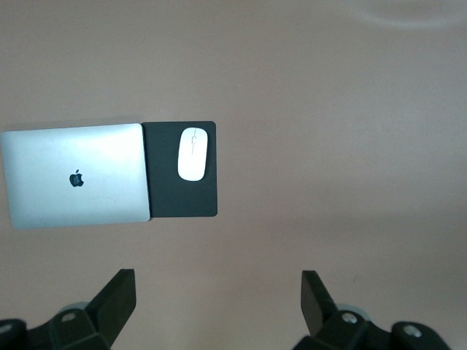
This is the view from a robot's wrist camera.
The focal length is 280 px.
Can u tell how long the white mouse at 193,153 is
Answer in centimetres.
11.2 cm
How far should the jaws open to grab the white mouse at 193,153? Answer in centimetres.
6.1 cm
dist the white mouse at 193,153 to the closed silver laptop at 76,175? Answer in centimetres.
25.4 cm
